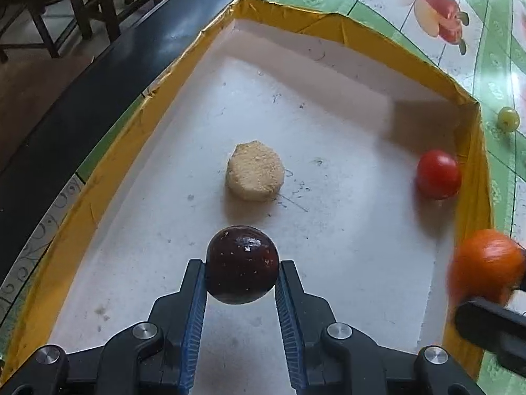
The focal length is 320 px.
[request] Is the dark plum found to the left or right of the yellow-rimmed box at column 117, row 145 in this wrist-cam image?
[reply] right
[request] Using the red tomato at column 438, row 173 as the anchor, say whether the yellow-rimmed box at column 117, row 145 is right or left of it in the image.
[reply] left
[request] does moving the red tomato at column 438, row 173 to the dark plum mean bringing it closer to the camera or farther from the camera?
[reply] closer
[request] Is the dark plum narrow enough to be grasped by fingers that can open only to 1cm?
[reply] no
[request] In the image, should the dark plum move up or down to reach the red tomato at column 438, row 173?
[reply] up
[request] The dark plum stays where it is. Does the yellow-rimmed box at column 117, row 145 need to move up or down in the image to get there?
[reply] down
